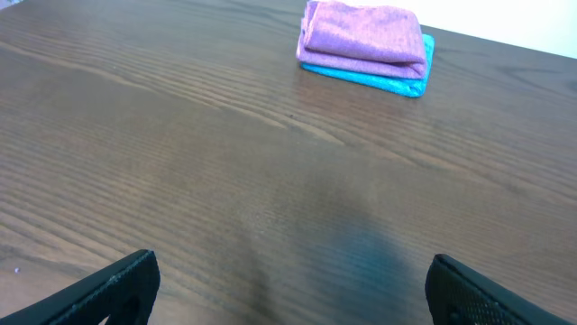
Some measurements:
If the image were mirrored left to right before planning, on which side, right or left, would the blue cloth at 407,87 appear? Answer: Left.
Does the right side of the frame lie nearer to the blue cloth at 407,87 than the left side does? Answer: Yes.
